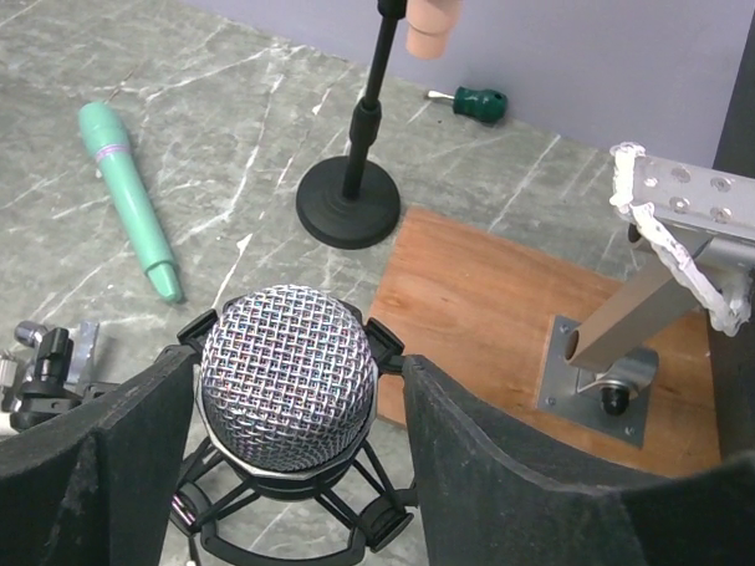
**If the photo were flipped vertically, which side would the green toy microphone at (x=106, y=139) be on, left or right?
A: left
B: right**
A

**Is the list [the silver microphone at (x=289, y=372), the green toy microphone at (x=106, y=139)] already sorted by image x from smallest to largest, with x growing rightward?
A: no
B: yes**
A

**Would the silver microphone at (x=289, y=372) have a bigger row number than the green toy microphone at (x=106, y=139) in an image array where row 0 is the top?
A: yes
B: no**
A

